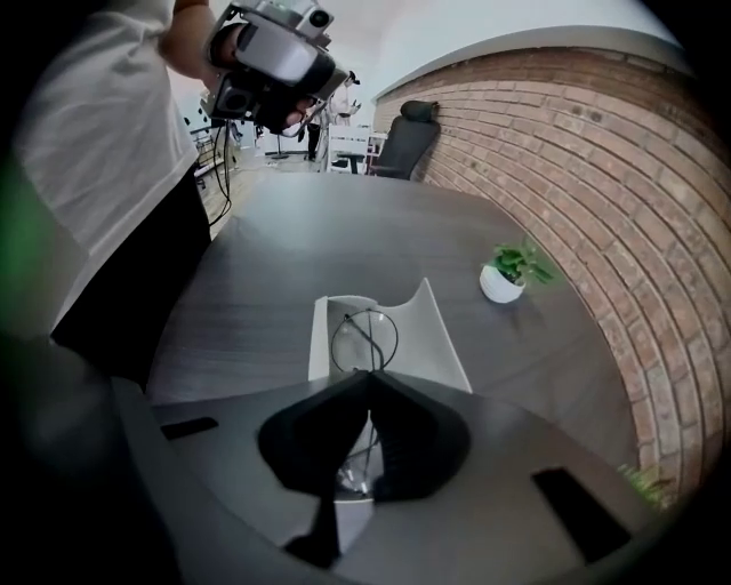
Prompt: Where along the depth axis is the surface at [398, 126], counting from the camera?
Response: 109.5 centimeters

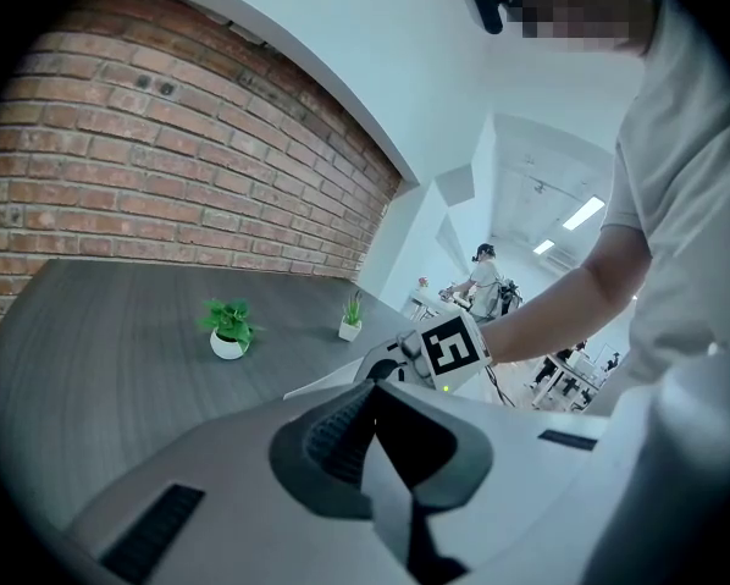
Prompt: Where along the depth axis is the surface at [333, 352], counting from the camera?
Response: 41.0 centimeters

